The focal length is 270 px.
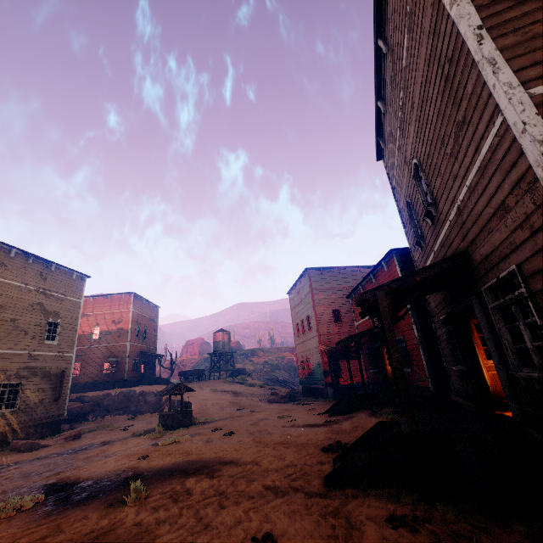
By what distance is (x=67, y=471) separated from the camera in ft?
28.2

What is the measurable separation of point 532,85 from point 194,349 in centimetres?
7159

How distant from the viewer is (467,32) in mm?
3770

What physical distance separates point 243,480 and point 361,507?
2957 millimetres

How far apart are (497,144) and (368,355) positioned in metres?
15.8

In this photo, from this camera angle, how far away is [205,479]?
6664mm

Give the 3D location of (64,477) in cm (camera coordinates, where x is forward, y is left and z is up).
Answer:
(804, 614, -609)

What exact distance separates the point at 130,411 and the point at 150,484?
19.6m

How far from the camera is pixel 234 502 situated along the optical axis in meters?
5.32

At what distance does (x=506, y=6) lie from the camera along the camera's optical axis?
3625mm

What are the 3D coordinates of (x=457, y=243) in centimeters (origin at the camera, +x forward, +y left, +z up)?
(584, -401, 59)

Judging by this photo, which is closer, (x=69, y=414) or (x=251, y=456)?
(x=251, y=456)

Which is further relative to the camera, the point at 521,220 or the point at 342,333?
the point at 342,333

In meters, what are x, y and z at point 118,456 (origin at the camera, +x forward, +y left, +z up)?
(9.68, 5.46, -6.61)

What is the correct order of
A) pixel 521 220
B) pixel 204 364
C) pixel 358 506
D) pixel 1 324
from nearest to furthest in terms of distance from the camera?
pixel 521 220
pixel 358 506
pixel 1 324
pixel 204 364

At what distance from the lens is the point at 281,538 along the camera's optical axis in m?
4.01

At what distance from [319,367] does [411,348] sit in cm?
1231

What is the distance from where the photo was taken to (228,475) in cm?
676

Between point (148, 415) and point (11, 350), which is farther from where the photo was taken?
point (148, 415)

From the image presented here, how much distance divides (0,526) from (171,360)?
36659 millimetres

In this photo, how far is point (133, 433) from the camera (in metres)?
14.5

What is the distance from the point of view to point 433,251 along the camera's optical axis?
306 inches

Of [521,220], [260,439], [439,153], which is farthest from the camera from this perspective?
[260,439]
